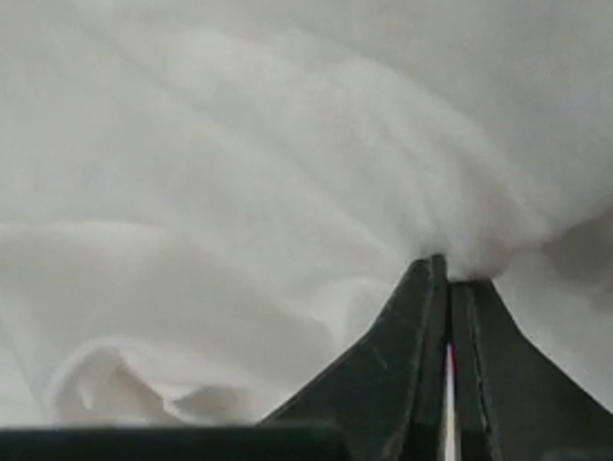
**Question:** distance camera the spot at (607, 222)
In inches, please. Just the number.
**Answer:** 5.3

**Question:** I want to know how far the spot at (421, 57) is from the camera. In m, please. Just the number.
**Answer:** 0.129

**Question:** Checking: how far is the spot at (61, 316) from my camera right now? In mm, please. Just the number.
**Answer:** 213

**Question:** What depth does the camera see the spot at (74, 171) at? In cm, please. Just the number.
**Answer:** 20.6

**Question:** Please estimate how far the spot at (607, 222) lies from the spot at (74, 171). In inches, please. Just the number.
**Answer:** 4.8

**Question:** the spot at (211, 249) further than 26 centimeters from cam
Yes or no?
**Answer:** no

